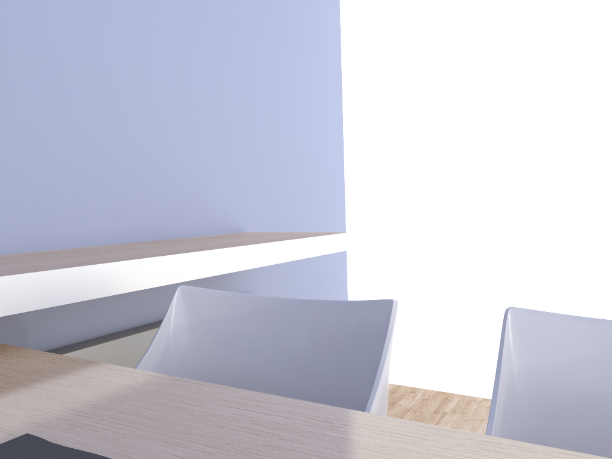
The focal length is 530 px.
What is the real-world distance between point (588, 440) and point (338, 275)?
212cm

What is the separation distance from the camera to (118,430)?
0.52 m

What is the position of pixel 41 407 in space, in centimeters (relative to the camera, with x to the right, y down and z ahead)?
(-29, 20, 59)

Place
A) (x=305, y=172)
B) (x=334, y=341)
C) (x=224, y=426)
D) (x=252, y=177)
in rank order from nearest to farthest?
(x=224, y=426) < (x=334, y=341) < (x=252, y=177) < (x=305, y=172)

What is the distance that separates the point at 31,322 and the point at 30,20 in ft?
2.50

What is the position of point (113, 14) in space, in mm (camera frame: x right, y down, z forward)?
(-564, -631, 1552)

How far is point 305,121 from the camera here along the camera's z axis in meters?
2.49

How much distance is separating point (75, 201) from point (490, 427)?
1.22 metres

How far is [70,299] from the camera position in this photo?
0.91 meters

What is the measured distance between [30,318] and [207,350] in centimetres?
62

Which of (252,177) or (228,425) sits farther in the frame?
(252,177)

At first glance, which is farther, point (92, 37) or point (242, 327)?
point (92, 37)

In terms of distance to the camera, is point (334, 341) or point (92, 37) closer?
point (334, 341)

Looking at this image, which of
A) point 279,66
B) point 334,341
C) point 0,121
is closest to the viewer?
point 334,341

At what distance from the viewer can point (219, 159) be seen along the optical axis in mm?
1955

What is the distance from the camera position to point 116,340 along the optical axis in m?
1.46

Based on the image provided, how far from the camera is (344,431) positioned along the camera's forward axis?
504mm

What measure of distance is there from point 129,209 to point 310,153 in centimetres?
112

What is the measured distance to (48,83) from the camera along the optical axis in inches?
54.1

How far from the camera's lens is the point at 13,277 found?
827mm

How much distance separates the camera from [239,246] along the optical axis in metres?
1.32

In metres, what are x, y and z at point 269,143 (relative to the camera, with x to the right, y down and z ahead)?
(-0.16, -0.36, 2.24)

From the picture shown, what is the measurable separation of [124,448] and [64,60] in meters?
1.24
